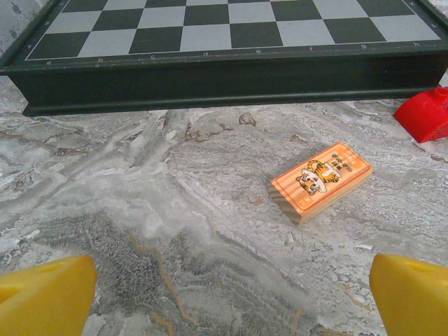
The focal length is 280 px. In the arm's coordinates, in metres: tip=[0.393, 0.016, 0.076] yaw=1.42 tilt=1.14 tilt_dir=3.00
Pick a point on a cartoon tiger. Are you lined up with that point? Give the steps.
Cartoon tiger: at (320, 180)
Where the gripper would land if it went straight down: (233, 311)
Gap right in the image ≈ 0.054 m
Gap up in the image ≈ 0.069 m
Image right, in the arm's axes = (cos(yaw), sin(yaw)) = (cos(1.42), sin(1.42)) = (0.150, 0.989)
Image up, in the arm's axes = (-sin(yaw), cos(yaw)) = (-0.989, 0.150)
Move = gap right × image right + gap up × image up = 0.054 × (0.150, 0.989) + 0.069 × (-0.989, 0.150) = (-0.060, 0.064) m
New position = tip + move = (0.393, 0.016) + (-0.060, 0.064) = (0.333, 0.080) m
Distance to move = √((-0.060)² + 0.064²) = 0.088 m
Lined up (within 0.02 m)? 0.088 ≥ 0.02, so no
